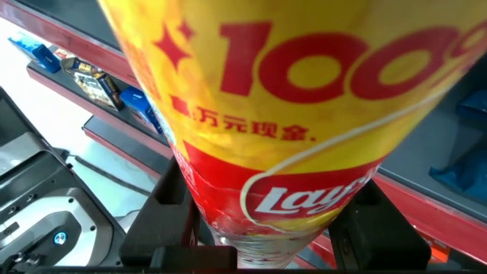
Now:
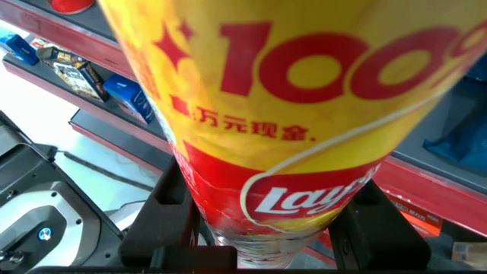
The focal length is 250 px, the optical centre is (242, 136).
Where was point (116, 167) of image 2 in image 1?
[125, 174]
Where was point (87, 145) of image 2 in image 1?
[97, 151]
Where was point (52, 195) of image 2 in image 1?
[69, 201]
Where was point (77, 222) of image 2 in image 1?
[92, 229]
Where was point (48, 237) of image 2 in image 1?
[62, 241]
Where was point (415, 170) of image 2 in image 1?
[421, 197]
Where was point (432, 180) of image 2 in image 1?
[437, 208]
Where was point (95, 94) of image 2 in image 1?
[111, 103]
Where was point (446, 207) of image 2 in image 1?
[451, 235]
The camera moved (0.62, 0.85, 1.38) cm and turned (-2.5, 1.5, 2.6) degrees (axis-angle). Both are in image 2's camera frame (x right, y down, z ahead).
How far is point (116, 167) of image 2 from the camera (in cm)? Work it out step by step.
In image 1: (125, 174)
Lens distortion: small
Without the rotation = (125, 174) rotated by (2.5, -1.5, -2.6) degrees = (119, 169)
Parallax in x = 119 − 116 = 3 px, too small to triangulate
Depth by eye ≈ 123.8 cm
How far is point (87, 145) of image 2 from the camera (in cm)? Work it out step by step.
In image 1: (97, 151)
Lens distortion: small
Without the rotation = (97, 151) rotated by (2.5, -1.5, -2.6) degrees = (89, 147)
Parallax in x = 89 − 87 = 2 px, too small to triangulate
Depth by eye ≈ 127.5 cm
